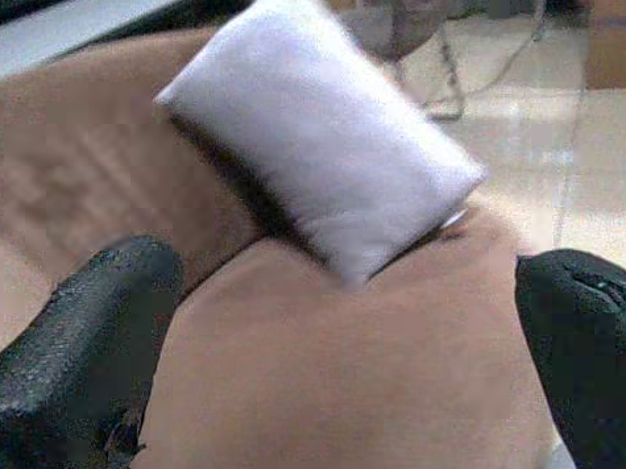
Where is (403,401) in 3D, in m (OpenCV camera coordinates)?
(0.091, 0.169, 0.547)

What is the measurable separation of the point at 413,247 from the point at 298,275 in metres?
0.166

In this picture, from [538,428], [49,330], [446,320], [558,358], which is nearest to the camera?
[49,330]

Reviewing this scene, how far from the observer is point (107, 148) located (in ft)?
2.435

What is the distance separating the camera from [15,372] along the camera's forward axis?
0.204 ft

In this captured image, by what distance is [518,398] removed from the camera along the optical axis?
55.3 cm

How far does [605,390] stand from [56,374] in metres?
0.073

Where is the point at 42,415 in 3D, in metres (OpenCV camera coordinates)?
(-0.031, 0.021, 0.061)

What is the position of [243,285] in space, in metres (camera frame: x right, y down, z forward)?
(-0.104, 0.075, 0.795)

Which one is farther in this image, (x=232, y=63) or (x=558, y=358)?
(x=232, y=63)

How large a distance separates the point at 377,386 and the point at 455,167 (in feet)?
1.047

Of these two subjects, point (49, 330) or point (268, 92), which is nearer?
point (49, 330)

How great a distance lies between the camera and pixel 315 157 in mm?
692

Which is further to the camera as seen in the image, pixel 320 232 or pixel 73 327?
pixel 320 232

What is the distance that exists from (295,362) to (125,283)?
55.5 cm

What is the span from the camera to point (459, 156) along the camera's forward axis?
0.740m

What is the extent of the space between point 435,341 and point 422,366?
3.9cm

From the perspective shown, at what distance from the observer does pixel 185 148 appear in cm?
81.0

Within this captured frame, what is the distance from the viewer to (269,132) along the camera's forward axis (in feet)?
2.306

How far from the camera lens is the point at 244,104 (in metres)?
0.709

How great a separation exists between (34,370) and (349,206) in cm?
63.6

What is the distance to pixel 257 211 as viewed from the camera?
89.4 centimetres

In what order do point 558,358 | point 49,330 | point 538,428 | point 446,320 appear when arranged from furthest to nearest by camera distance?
point 446,320
point 538,428
point 558,358
point 49,330
